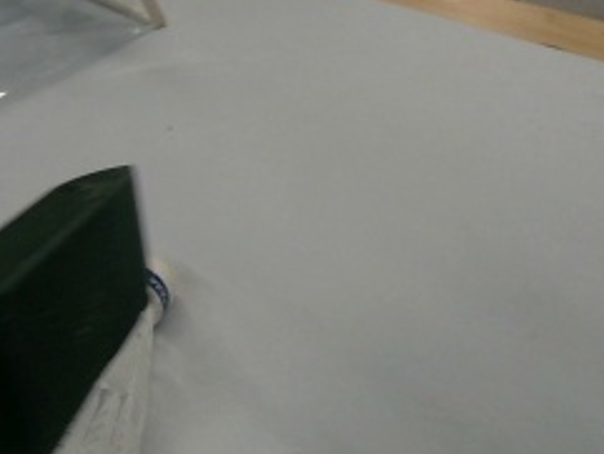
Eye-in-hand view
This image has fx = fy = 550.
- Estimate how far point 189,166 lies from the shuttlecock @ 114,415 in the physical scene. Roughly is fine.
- 0.13 meters
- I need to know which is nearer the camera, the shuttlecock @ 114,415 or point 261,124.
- the shuttlecock @ 114,415
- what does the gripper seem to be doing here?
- it seems to be picking up or putting down a shuttlecock on the table, though it's hard to tell which.
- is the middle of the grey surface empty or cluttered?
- empty
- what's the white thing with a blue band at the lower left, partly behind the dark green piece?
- looks like a shuttlecock
